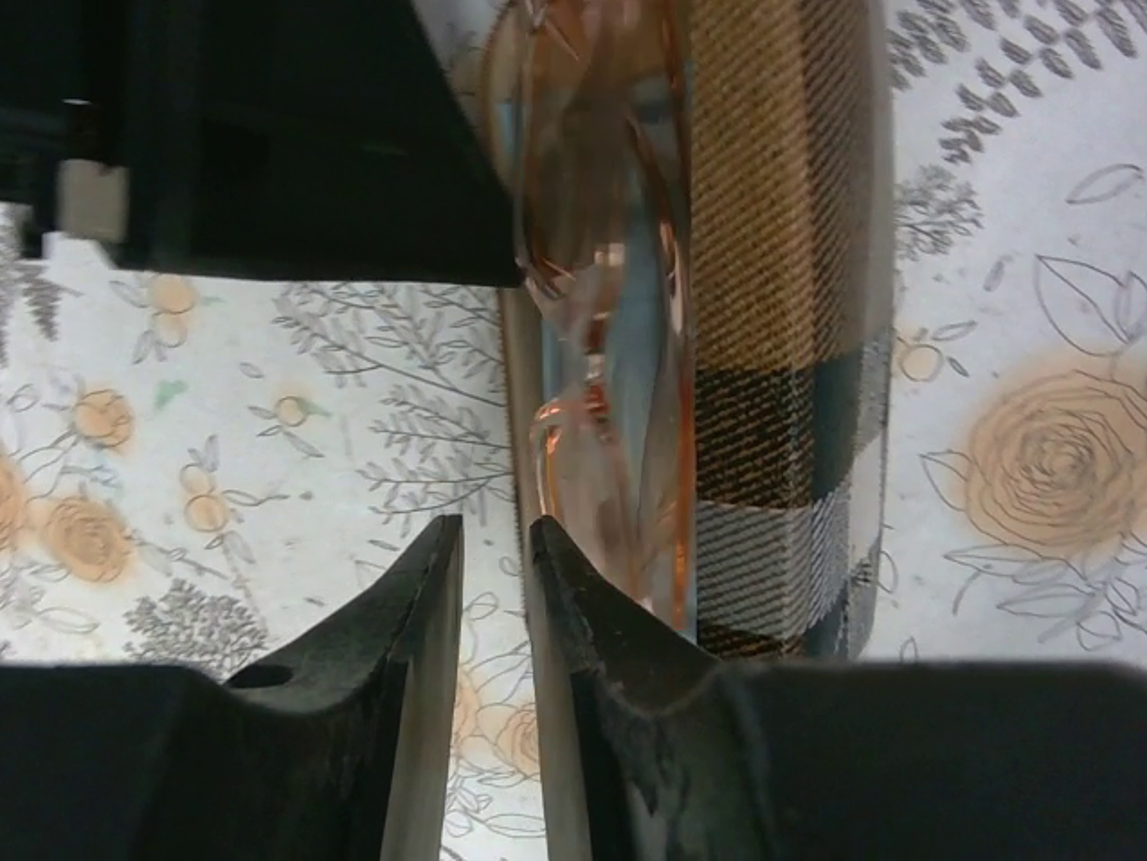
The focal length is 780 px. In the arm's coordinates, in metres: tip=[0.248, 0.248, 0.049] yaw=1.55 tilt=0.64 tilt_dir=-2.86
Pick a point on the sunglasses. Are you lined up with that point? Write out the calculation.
Sunglasses: at (591, 267)
Going straight down, the gripper lands at: (533, 466)
Offset right in the picture ~ 0.013 m
Offset up in the picture ~ 0.048 m
Picture right, in the arm's axes = (cos(yaw), sin(yaw)) = (cos(1.55), sin(1.55)) = (0.021, 1.000)
Picture up, in the arm's axes = (-sin(yaw), cos(yaw)) = (-1.000, 0.021)
Move = offset right * picture right + offset up * picture up = 0.013 * (0.021, 1.000) + 0.048 * (-1.000, 0.021) = (-0.048, 0.014) m
New position = tip + move = (0.248, 0.248) + (-0.048, 0.014) = (0.200, 0.262) m
Length of the move = sqrt((-0.048)**2 + 0.014**2) = 0.050 m
Lined up (within 0.02 m)? 0.050 >= 0.02, so no
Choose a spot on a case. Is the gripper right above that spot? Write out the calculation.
Case: at (780, 267)
Going straight down, the gripper lands at: (533, 466)
Offset right in the picture ~ 0.043 m
Offset up in the picture ~ 0.052 m
Picture right, in the arm's axes = (cos(yaw), sin(yaw)) = (cos(1.55), sin(1.55)) = (0.021, 1.000)
Picture up, in the arm's axes = (-sin(yaw), cos(yaw)) = (-1.000, 0.021)
Move = offset right * picture right + offset up * picture up = 0.043 * (0.021, 1.000) + 0.052 * (-1.000, 0.021) = (-0.051, 0.044) m
New position = tip + move = (0.248, 0.248) + (-0.051, 0.044) = (0.197, 0.292) m
Length of the move = sqrt((-0.051)**2 + 0.044**2) = 0.067 m
Lined up (within 0.02 m)? 0.067 >= 0.02, so no
